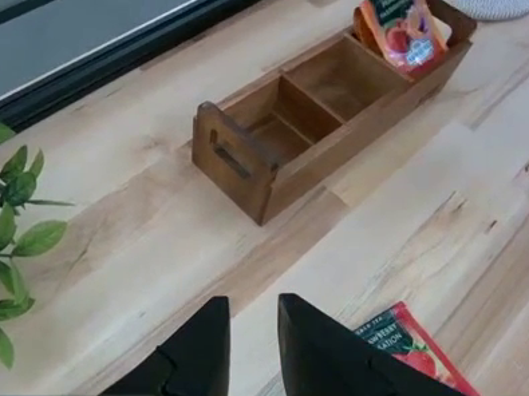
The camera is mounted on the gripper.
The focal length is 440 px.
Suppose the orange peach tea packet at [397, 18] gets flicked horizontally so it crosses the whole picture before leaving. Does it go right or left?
left
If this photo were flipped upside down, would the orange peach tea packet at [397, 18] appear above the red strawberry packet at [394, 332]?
no
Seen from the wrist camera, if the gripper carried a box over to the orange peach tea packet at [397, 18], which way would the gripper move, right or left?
right
